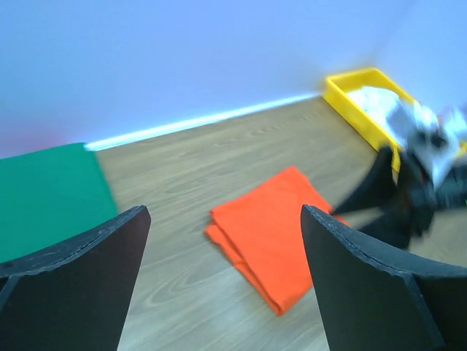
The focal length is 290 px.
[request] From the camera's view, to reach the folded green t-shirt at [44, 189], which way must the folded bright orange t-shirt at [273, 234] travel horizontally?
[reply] left
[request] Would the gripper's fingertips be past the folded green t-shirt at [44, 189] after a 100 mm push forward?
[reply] Nope
